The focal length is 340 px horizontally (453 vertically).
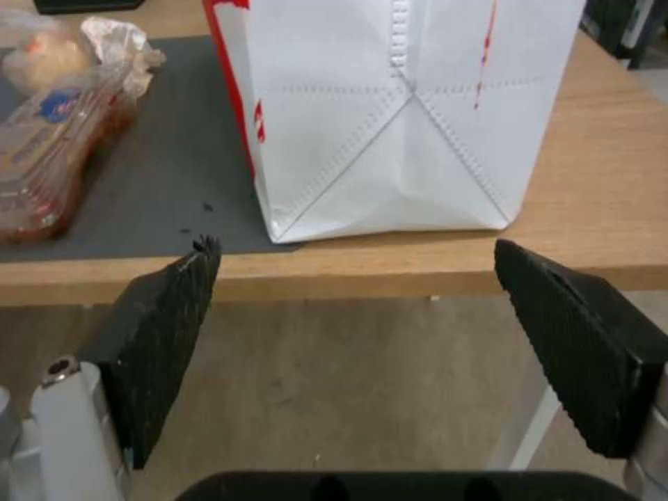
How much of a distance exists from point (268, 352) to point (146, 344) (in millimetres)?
1044

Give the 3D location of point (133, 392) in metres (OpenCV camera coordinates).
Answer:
(-0.045, 0.024, 0.076)

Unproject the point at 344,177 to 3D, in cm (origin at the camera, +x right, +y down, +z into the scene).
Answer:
(0.7, -4.1, 24.5)

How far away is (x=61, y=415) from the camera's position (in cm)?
6.4

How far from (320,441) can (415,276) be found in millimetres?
772

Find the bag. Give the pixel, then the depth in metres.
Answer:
(390, 118), 0.220 metres

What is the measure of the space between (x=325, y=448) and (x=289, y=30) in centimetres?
87.4

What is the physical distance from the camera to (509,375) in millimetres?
1036

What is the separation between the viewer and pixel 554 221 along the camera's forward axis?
0.29 m

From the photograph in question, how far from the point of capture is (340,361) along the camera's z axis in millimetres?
1067

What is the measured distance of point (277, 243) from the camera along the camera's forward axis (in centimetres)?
28.7

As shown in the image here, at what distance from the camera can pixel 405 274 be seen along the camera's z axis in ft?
0.86

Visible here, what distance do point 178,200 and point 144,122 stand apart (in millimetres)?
144

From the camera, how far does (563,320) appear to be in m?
0.09

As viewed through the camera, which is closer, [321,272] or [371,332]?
[321,272]

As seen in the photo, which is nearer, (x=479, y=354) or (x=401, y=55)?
(x=401, y=55)

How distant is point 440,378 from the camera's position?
1031 mm

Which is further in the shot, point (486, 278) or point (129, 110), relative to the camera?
point (129, 110)
